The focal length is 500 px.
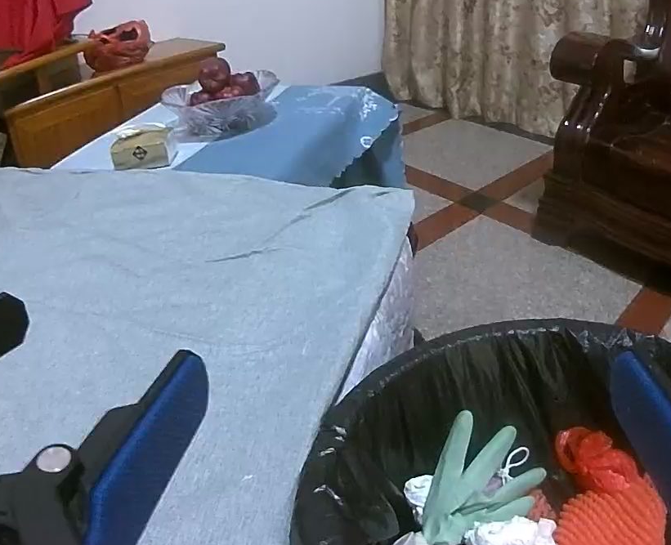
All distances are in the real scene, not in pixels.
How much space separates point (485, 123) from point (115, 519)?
256.3 cm

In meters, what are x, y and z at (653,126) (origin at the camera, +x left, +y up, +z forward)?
(-0.981, 0.438, 1.287)

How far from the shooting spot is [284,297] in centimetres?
54.3

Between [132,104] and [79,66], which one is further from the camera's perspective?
[79,66]

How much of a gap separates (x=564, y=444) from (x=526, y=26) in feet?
7.02

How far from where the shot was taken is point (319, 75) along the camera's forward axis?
2498mm

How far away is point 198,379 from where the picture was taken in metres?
0.12

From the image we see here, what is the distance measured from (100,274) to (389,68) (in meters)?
2.48

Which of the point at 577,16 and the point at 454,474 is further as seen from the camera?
the point at 577,16

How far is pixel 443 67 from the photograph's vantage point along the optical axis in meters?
2.43

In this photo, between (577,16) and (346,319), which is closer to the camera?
(346,319)

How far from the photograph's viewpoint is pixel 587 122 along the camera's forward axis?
1217 mm

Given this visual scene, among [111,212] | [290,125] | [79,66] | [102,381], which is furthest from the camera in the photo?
[79,66]

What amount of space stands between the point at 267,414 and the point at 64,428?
201 mm

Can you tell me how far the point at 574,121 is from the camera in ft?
4.08

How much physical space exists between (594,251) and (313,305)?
3.866ft

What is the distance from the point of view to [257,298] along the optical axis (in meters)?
0.55

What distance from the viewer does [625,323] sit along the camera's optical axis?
110.9 centimetres

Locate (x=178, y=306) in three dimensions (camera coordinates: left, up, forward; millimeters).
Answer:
(176, -40, 546)

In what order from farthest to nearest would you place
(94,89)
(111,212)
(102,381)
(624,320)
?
(94,89) > (624,320) > (111,212) > (102,381)

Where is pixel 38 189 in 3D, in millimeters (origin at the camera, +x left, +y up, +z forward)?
(595, 140, 864)

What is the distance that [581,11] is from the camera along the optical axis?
175.4 cm

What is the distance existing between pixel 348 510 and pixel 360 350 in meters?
0.17
